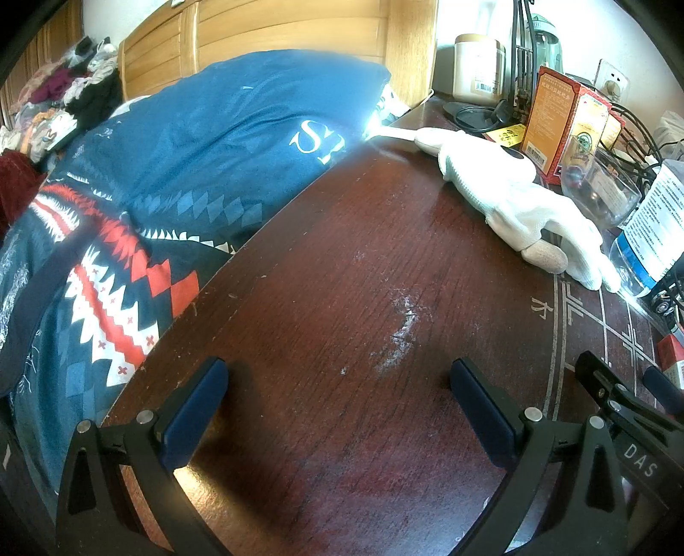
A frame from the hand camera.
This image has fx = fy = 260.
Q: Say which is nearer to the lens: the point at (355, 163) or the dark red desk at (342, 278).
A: the dark red desk at (342, 278)
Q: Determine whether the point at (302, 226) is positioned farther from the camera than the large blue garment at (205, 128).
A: no
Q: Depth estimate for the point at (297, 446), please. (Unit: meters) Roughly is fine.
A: 0.10 meters
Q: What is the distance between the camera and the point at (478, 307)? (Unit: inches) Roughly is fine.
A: 6 inches
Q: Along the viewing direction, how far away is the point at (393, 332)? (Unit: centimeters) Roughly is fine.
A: 13 centimeters
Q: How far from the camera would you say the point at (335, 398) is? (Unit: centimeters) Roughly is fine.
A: 11 centimeters
